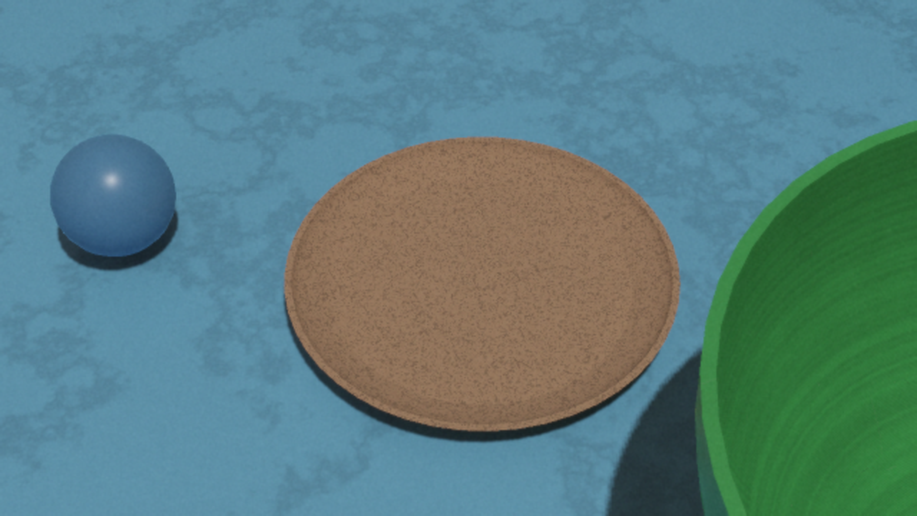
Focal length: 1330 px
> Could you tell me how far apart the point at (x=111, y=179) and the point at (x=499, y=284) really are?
5.4 in
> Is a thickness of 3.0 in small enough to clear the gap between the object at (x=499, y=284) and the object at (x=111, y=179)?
no
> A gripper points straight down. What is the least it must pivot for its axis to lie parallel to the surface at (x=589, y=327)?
90°
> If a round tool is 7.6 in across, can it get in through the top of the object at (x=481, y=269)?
no
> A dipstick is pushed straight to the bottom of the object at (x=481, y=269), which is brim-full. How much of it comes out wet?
0.3 in
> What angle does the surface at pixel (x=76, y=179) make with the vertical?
54°
